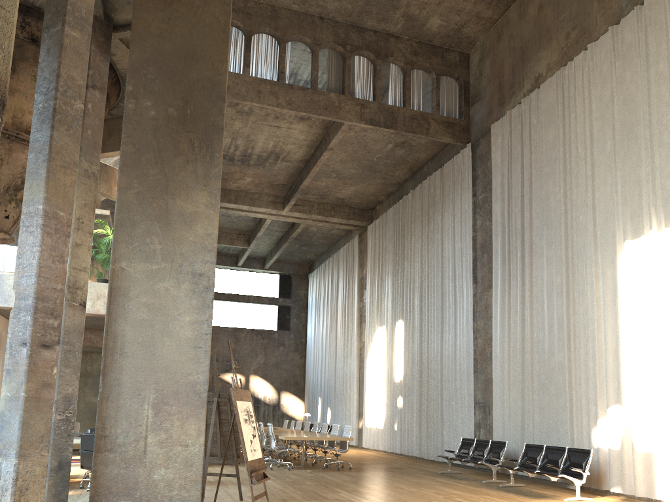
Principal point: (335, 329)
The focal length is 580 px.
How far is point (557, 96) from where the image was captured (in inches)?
482

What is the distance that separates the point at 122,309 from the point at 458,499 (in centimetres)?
603

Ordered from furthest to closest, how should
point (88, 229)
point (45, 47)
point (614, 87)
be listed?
point (614, 87)
point (88, 229)
point (45, 47)

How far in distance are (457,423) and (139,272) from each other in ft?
36.0

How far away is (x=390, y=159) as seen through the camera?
18.3 metres

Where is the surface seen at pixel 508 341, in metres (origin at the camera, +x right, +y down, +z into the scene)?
(3.99, 0.30, 13.20)

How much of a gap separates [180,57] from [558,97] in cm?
882

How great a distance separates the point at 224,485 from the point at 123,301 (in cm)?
491

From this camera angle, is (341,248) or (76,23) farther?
(341,248)

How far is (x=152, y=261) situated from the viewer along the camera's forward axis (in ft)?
20.3

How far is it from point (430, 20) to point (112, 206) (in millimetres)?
13255

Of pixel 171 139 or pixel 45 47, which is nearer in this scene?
pixel 45 47

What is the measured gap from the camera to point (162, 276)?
20.4 feet

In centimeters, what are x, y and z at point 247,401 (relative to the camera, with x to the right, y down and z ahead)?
(-102, 85, 673)

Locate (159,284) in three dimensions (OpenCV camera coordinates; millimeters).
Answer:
(-1891, -474, 6188)

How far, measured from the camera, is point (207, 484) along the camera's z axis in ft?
32.9

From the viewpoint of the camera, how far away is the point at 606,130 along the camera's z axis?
426 inches

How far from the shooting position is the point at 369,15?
14.9m

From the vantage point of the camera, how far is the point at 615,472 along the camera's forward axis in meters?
9.98

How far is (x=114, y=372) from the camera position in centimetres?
593

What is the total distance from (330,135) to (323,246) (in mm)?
11895

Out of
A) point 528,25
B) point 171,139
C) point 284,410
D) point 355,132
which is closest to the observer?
point 171,139

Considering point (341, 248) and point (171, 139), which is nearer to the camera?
point (171, 139)
